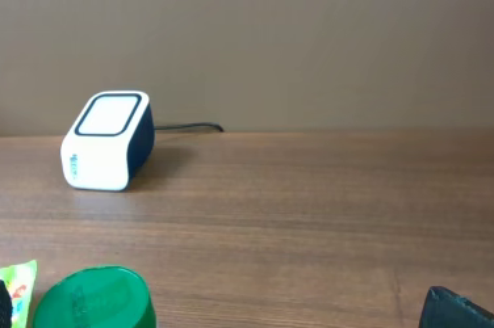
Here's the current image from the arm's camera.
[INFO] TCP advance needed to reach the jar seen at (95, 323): 9 cm
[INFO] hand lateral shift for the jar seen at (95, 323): left: 6 cm
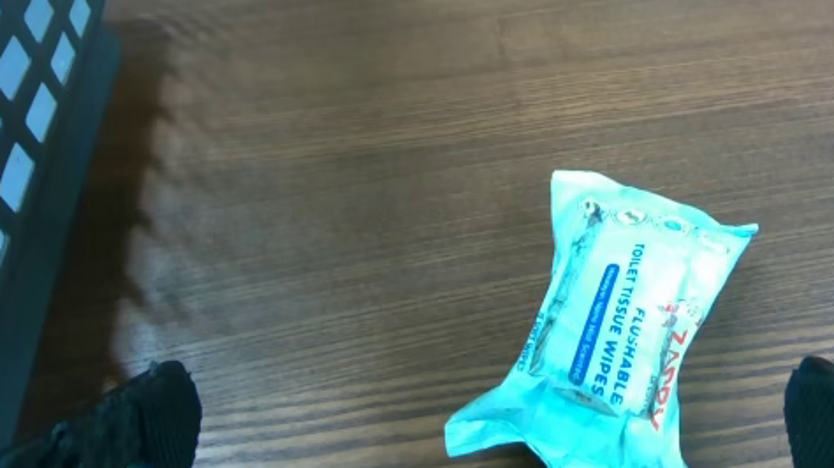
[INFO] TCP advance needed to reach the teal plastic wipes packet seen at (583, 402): 6 cm
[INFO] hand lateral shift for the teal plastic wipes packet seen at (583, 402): right: 3 cm
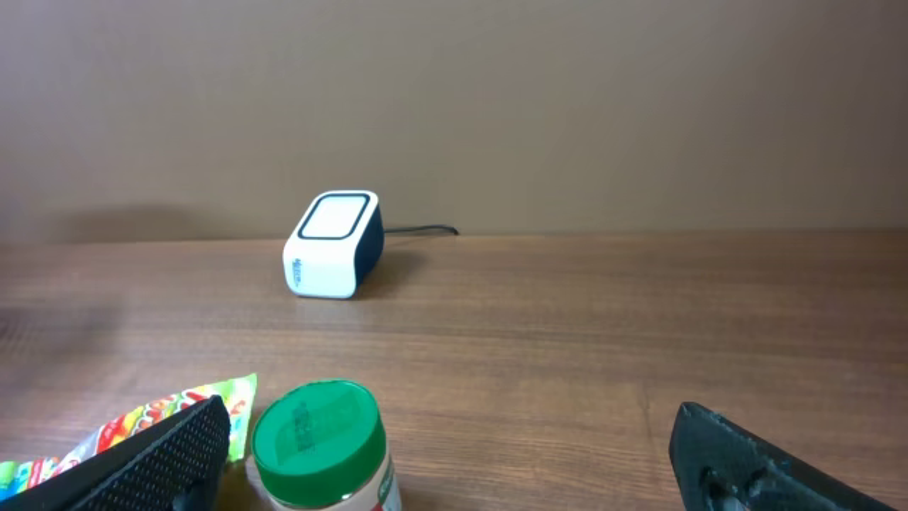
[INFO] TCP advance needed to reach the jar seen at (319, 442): 9 cm
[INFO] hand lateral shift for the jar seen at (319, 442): left: 6 cm
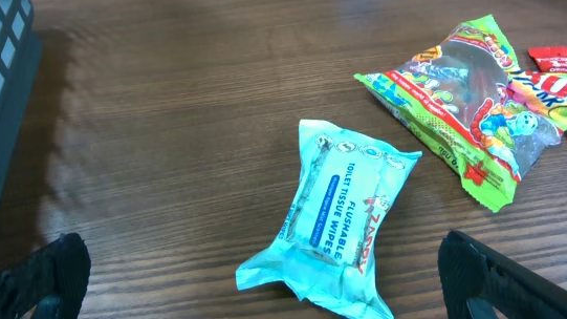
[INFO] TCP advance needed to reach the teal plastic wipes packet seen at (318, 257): 6 cm
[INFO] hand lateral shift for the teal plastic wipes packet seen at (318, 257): right: 3 cm
